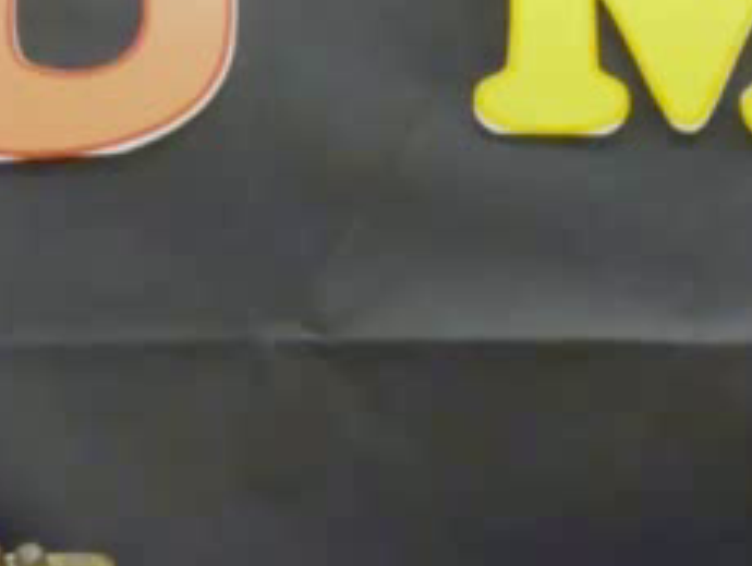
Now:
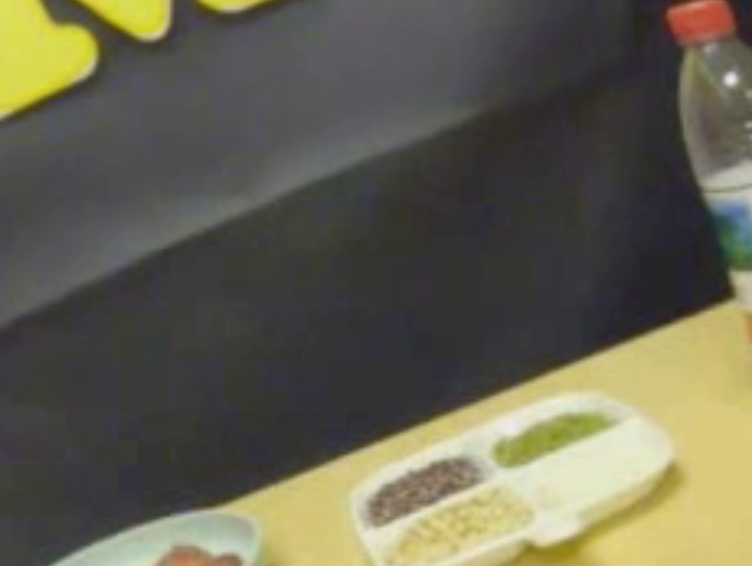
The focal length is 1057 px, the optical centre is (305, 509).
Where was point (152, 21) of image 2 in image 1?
[691, 113]
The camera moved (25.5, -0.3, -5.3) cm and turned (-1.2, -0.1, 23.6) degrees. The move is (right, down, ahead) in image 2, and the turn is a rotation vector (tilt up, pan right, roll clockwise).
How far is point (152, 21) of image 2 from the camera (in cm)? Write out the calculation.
Match in image 1: (691, 113)
Lens distortion: too large to triangulate
Depth by eye ≈ 74.2 cm
